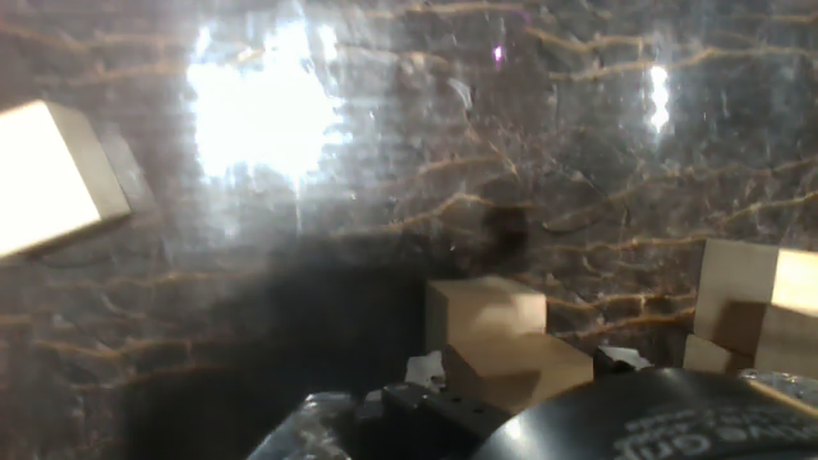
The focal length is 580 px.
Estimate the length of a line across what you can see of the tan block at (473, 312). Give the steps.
Real span ~ 6.4 cm
Opposite edges: (426, 317), (545, 306)
Apparent span = sqrt((545 - 426)**2 + (317 - 306)**2) = 120 px
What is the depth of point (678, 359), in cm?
35.9
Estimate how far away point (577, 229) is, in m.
0.34
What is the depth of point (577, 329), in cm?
34.2
